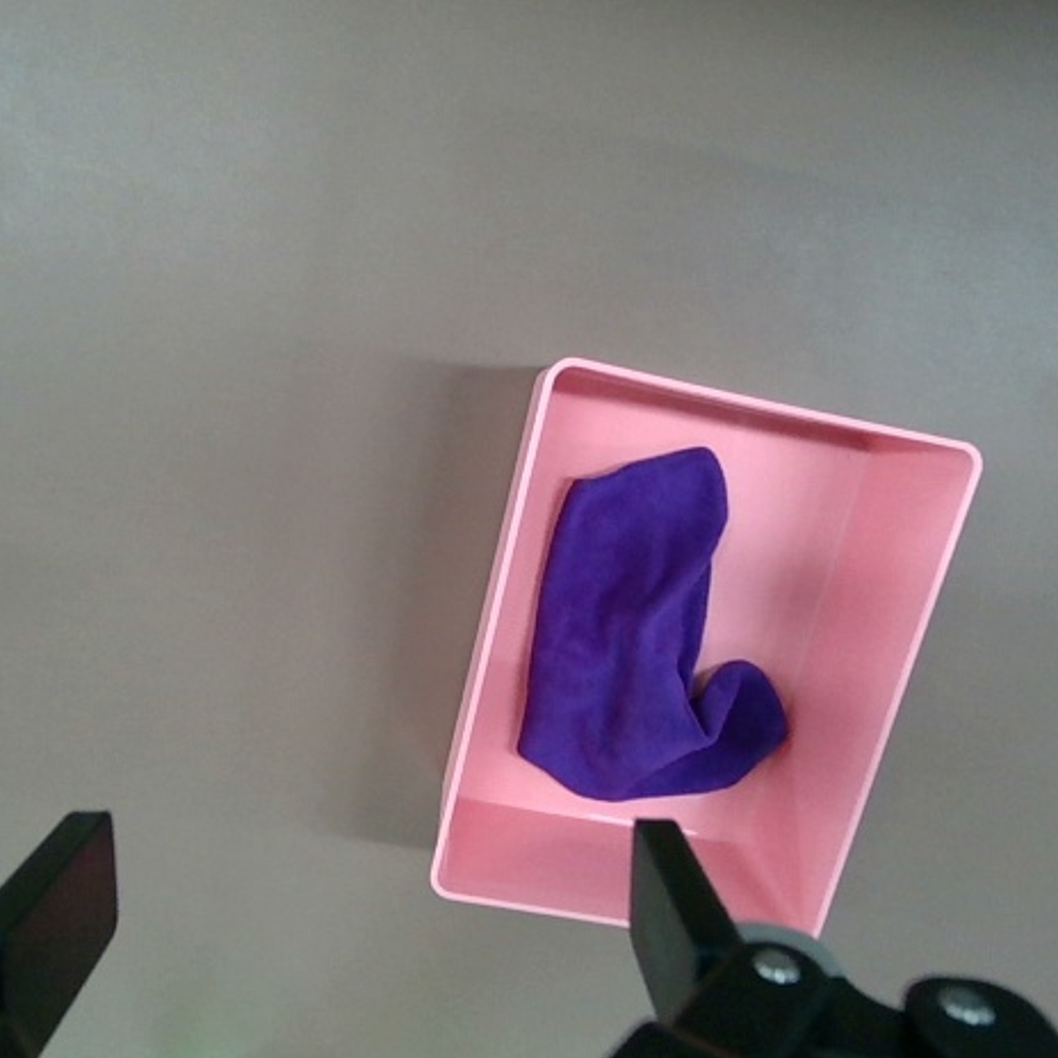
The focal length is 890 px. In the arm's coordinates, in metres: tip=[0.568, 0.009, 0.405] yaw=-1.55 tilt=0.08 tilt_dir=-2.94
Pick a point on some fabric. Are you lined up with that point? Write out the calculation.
Fabric: at (621, 728)
Spot straight below the gripper: (408, 485)
Gap right in the picture ≈ 0.136 m
Gap up in the picture ≈ -0.157 m
Picture right, in the arm's axes = (cos(yaw), sin(yaw)) = (cos(-1.55), sin(-1.55)) = (0.021, -1.000)
Picture up, in the arm's axes = (-sin(yaw), cos(yaw)) = (1.000, 0.021)
Move = gap right × picture right + gap up × picture up = 0.136 × (0.021, -1.000) + (-0.157) × (1.000, 0.021) = (-0.154, -0.139) m
Goal = tip + move = (0.568, 0.009) + (-0.154, -0.139) = (0.414, -0.130) m
Length of the move = √((-0.154)² + (-0.139)²) = 0.207 m
Lined up (within 0.02 m)? 0.207 ≥ 0.02, so no
